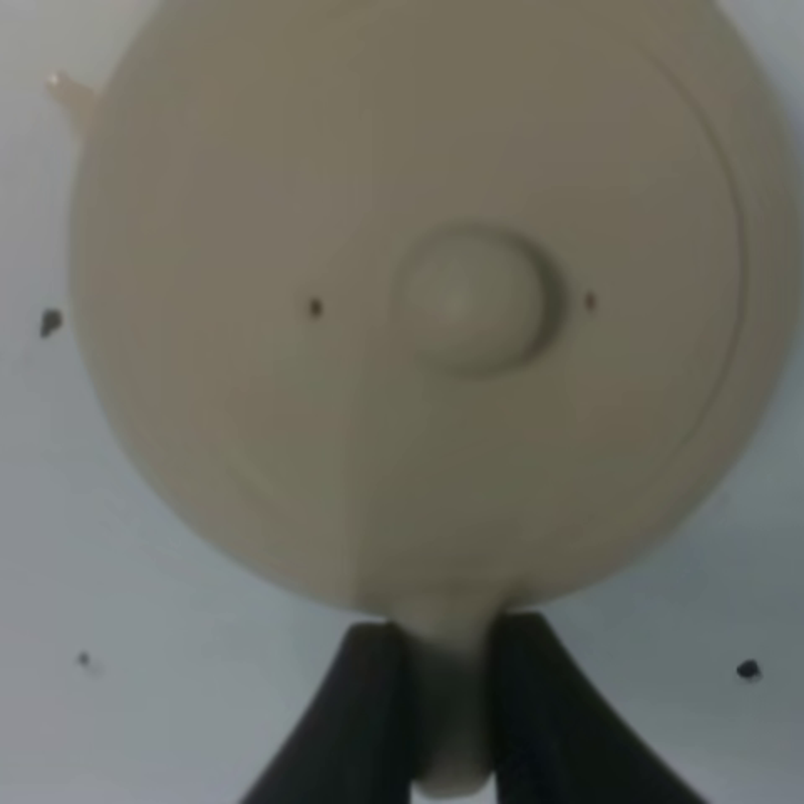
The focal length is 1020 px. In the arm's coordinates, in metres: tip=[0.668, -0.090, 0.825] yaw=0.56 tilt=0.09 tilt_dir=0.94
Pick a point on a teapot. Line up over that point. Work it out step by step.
Teapot: at (432, 302)
Spot straight below the gripper: (401, 487)
Gap right in the picture ≈ 0.004 m
Gap up in the picture ≈ 0.031 m
Picture right, in the arm's axes = (cos(yaw), sin(yaw)) = (cos(0.56), sin(0.56)) = (0.847, 0.531)
Picture up, in the arm's axes = (-sin(yaw), cos(yaw)) = (-0.531, 0.847)
Move = gap right × picture right + gap up × picture up = 0.004 × (0.847, 0.531) + 0.031 × (-0.531, 0.847) = (-0.013, 0.028) m
Target = tip + move = (0.668, -0.090) + (-0.013, 0.028) = (0.655, -0.062) m
Distance to move = √((-0.013)² + 0.028²) = 0.031 m
Lined up before the move (within 0.02 m)? 0.031 ≥ 0.02, so no
